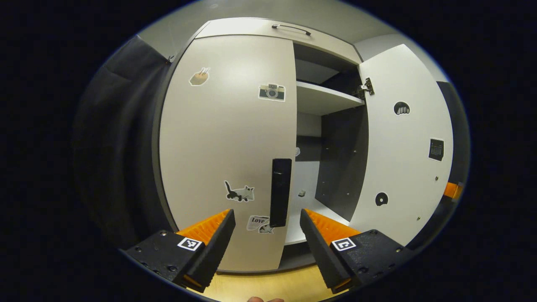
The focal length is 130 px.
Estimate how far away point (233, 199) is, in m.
0.221
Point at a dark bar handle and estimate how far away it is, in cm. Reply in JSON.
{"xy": [282, 164], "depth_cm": 19.3}
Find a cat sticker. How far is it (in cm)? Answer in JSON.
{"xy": [237, 194], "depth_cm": 22.1}
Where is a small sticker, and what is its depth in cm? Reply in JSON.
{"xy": [200, 76], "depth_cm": 18.7}
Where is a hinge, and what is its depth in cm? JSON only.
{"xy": [366, 87], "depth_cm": 27.2}
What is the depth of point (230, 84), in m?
0.201
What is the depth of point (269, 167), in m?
0.227
